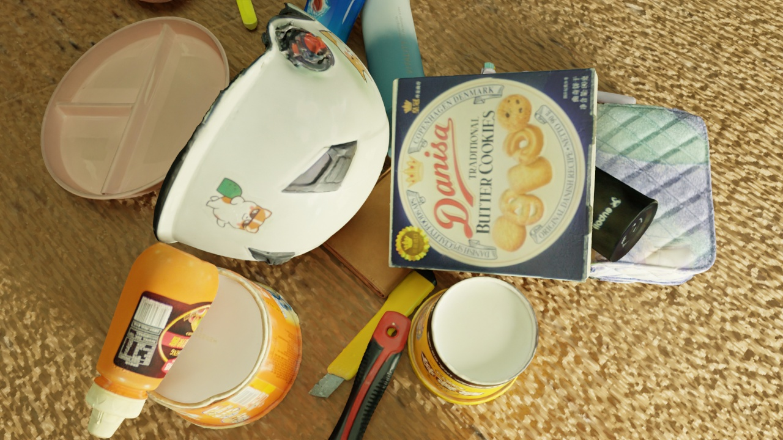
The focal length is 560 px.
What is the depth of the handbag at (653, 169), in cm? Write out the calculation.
Opposite edges: (653, 105), (653, 284)
True size: about 19.3 cm
Size in the image = 284 - 105 = 179 px
Distance = focal length * true size / size in the image = 560 * 19.3 / 179 = 60.4 cm
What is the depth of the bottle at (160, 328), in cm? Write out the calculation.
Opposite edges: (187, 252), (96, 436)
True size: about 15.9 cm
Size in the image = sqrt((187 - 96)^2 + (436 - 252)^2) = 205 px
Distance = focal length * true size / size in the image = 560 * 15.9 / 205 = 43.4 cm
